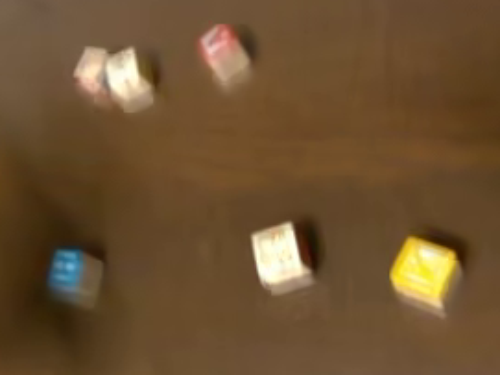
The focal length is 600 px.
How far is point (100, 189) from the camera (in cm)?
53.1
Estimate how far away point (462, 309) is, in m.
0.361
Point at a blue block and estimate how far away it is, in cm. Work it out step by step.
Position in the image: (74, 272)
Edge pixels: (48, 269), (101, 283)
Span in pixels = sqrt((101 - 48)^2 + (283 - 269)^2) = 55 px
Actual span: about 4.5 cm
Distance from the camera = focal length * actual span / span in pixels = 600 * 4.5 / 55 = 49.1 cm
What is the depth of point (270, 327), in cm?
41.5
